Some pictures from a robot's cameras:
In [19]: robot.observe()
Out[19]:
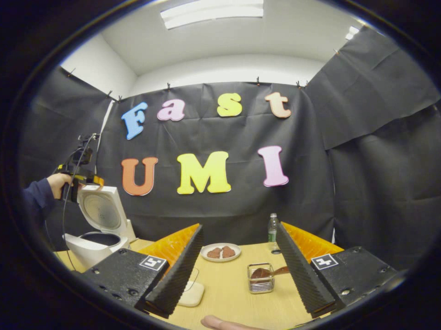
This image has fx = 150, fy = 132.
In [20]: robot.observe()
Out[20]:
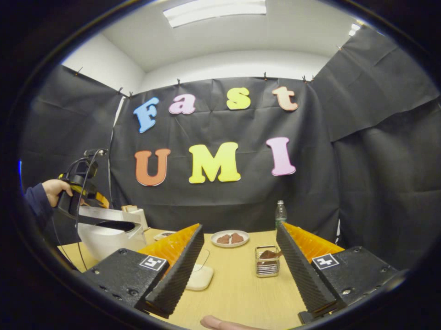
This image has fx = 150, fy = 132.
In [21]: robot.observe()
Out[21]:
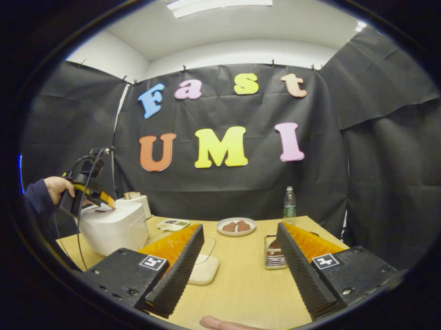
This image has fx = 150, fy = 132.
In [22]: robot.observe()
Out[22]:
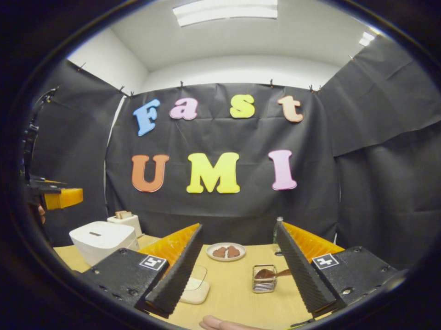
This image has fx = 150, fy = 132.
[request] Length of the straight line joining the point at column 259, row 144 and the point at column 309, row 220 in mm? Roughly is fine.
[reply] Around 724 millimeters
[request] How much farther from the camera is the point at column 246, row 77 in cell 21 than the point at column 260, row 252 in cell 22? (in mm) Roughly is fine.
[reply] 385 millimeters
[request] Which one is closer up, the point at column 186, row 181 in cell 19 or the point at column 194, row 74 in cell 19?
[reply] The point at column 186, row 181 in cell 19
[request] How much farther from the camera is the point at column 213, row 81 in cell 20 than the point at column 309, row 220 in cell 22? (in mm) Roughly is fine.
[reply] 344 millimeters
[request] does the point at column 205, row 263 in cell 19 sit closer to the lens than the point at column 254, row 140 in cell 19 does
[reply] Yep
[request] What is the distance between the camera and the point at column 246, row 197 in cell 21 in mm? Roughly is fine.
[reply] Around 928 millimeters
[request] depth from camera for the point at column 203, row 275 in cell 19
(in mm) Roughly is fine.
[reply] Around 418 millimeters
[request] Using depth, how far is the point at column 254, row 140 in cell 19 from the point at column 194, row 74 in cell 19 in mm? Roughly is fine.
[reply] Around 1252 millimeters
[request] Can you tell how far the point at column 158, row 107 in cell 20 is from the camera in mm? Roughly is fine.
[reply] Around 1110 millimeters
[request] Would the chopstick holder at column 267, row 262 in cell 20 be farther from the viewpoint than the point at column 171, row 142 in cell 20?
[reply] Nope
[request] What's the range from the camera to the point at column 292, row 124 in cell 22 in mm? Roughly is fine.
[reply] Around 1009 millimeters
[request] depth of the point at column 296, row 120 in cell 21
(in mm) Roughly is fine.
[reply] Around 906 millimeters
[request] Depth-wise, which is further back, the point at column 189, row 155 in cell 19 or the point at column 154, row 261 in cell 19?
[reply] The point at column 189, row 155 in cell 19
